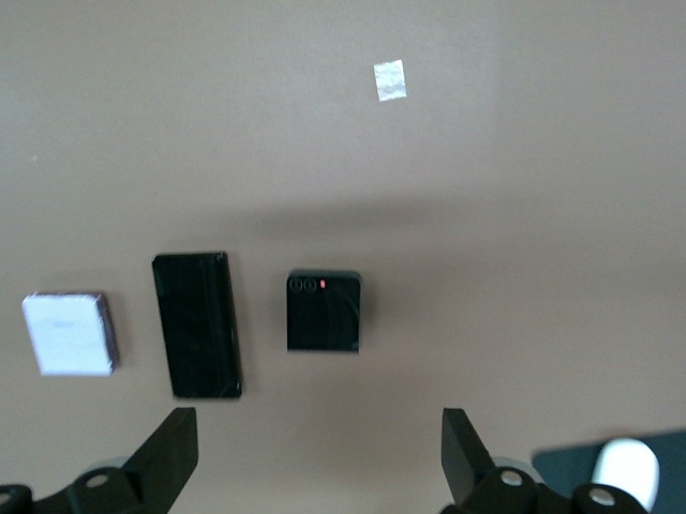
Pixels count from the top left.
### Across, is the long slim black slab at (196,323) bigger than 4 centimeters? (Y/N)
Y

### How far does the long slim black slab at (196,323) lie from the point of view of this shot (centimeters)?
Approximately 41.2 centimeters

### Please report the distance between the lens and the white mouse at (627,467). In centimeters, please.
Approximately 44.6 centimeters

